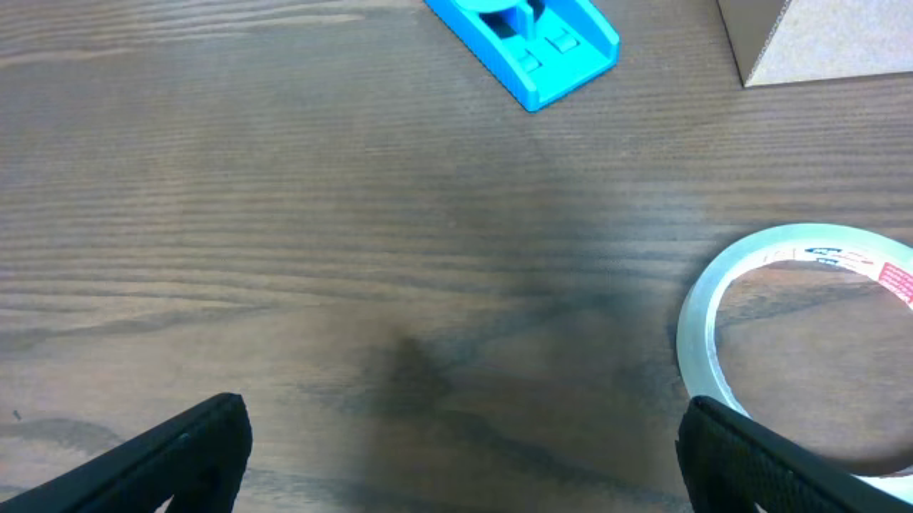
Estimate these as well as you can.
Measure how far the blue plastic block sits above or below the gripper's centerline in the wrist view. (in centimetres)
That's 6.7 centimetres up, gripper frame.

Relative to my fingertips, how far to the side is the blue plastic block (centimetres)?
Estimate: 4.2 centimetres right.

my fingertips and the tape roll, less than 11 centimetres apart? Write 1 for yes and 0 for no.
0

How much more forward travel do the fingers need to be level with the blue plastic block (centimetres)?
18.1 centimetres in the pointing direction.

